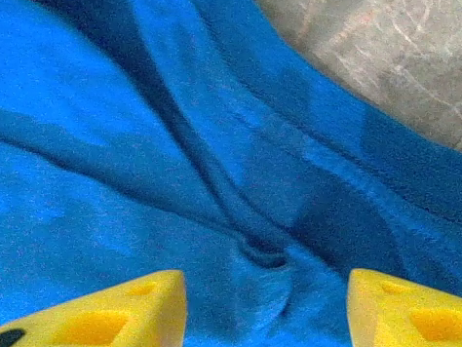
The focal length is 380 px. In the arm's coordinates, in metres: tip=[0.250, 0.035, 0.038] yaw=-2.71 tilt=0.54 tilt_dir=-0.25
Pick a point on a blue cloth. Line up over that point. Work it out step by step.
Blue cloth: at (140, 132)
Going straight down, the gripper lands at: (282, 270)
Gap right in the picture ≈ -0.049 m
Gap up in the picture ≈ 0.036 m
Picture right, in the arm's axes = (cos(yaw), sin(yaw)) = (cos(-2.71), sin(-2.71)) = (-0.908, -0.418)
Picture up, in the arm's axes = (-sin(yaw), cos(yaw)) = (0.418, -0.908)
Move = gap right · picture right + gap up · picture up = -0.049 · (-0.908, -0.418) + 0.036 · (0.418, -0.908) = (0.060, -0.012) m
Target = tip + move = (0.250, 0.035) + (0.060, -0.012) = (0.310, 0.023) m
Length of the move = √(0.060² + (-0.012)²) = 0.061 m
Already lined up (within 0.02 m)? 0.061 ≥ 0.02, so no
